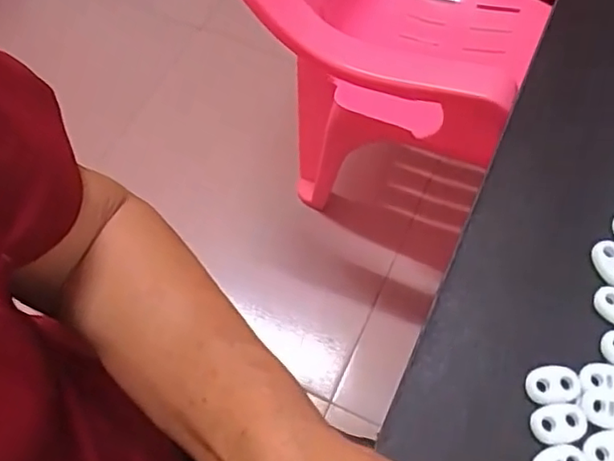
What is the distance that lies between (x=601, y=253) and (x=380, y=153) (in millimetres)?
883

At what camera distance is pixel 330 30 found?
2.348 ft

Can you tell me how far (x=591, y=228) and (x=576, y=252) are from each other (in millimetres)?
14

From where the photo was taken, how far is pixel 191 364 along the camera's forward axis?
0.25 meters

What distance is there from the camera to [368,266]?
3.634ft

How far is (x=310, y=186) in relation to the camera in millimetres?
1193

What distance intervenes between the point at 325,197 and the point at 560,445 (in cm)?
93.8

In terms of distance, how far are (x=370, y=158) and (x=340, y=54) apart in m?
0.47

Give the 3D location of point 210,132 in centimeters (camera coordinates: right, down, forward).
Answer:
(-32.3, -33.2, 207.5)

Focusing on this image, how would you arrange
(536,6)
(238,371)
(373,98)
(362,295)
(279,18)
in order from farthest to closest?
(362,295)
(536,6)
(373,98)
(279,18)
(238,371)

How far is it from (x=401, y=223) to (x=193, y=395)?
941 mm

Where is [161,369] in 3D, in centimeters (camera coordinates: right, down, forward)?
(-6.0, 5.7, 26.3)

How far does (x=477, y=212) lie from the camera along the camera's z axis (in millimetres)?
302

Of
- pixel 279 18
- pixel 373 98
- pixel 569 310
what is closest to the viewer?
pixel 569 310

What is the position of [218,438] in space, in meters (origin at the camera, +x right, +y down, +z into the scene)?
(-0.032, 0.076, 0.234)

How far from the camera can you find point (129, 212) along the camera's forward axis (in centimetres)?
32.8

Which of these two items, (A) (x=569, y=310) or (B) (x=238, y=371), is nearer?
(B) (x=238, y=371)

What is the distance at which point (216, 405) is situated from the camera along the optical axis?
0.772ft

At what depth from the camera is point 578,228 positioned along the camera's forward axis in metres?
0.29

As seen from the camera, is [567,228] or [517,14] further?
[517,14]

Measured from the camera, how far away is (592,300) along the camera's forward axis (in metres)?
0.28

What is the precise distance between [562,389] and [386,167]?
3.031 ft

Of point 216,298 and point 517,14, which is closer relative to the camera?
point 216,298
